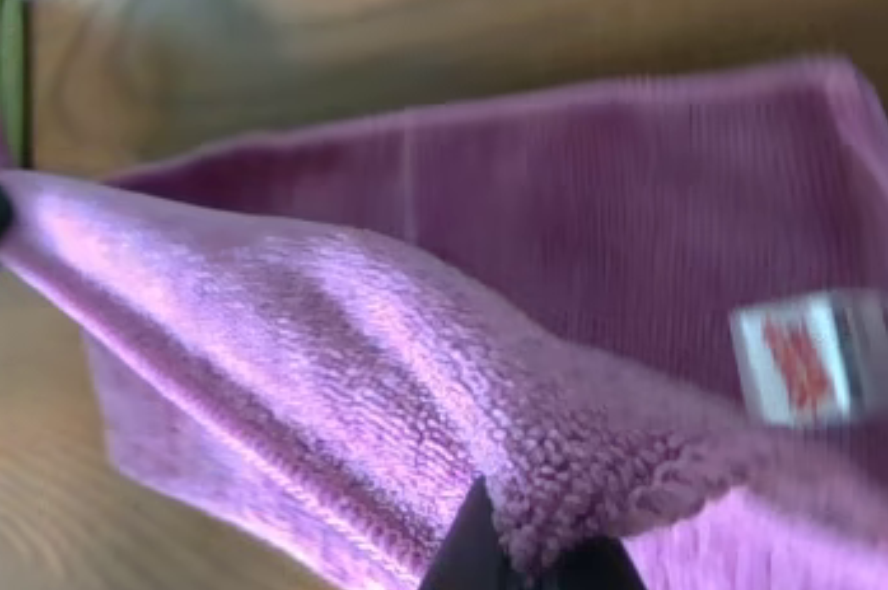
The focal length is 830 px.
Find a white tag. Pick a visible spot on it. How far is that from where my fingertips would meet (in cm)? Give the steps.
Where the fingertips would meet: pixel (517, 535), depth ≈ 9.5 cm
White tag: pixel (823, 342), depth ≈ 13.8 cm
Forward = object depth − fingertip depth = 13.8 − 9.5 = 4.3 cm
Right of the fingertips ≈ 5.1 cm
Down from the fingertips ≈ -1.6 cm
Distance = √(forward² + right² + down²) = √(4.3² + 5.1² + (-1.6)²) = 6.9 cm
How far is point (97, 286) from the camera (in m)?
0.244
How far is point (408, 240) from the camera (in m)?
0.212
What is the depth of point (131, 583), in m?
0.367
